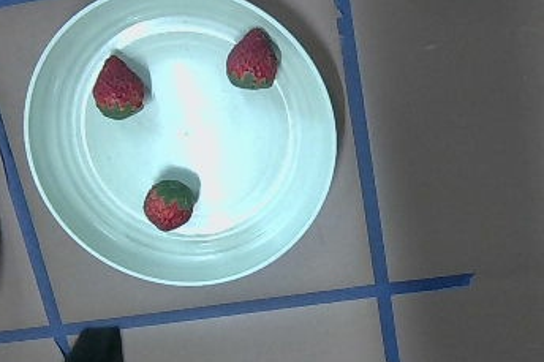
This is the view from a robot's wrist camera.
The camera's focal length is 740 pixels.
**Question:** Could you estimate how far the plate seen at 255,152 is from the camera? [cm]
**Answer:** approximately 48.0 cm

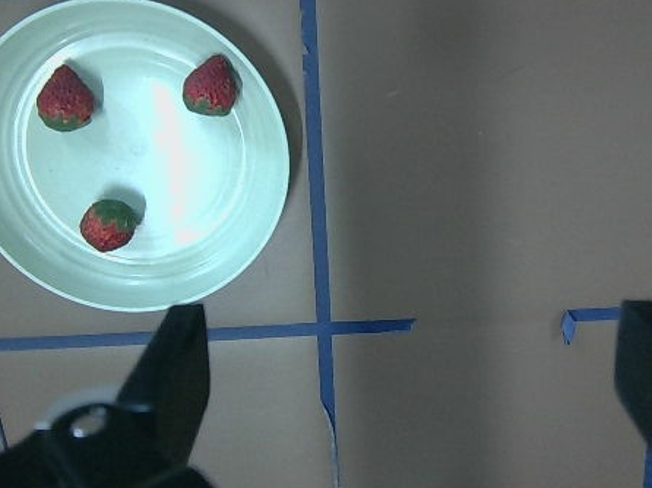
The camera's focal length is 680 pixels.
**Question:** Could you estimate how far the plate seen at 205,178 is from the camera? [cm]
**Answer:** approximately 43.3 cm

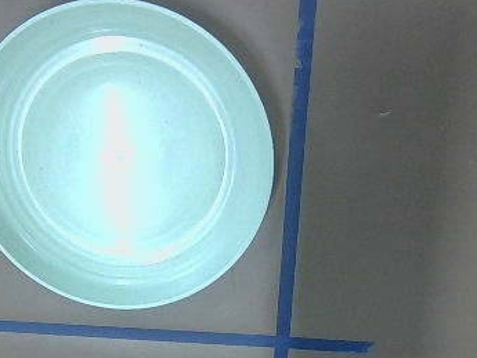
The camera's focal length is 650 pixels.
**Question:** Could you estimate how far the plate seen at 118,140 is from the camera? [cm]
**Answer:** approximately 41.4 cm

